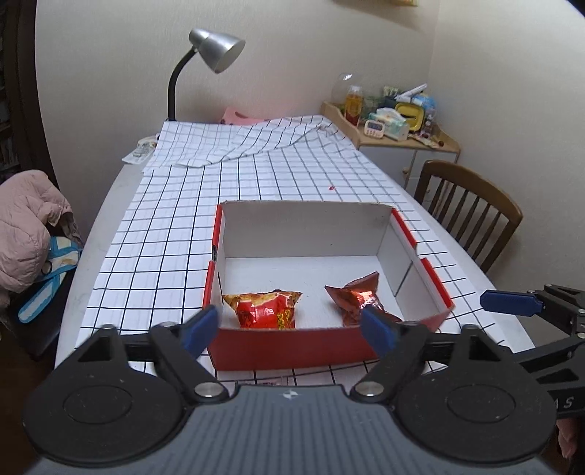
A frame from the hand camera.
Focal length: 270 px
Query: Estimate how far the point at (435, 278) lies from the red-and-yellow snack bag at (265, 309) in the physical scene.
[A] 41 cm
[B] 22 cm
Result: B
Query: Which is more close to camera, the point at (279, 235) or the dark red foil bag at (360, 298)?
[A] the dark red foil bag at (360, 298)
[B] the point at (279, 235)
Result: A
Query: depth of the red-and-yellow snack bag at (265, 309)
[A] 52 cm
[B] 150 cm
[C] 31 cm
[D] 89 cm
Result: C
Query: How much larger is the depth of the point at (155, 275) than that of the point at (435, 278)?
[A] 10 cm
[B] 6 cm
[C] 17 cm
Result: A
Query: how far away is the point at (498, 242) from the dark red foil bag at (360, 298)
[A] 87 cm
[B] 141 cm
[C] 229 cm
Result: A
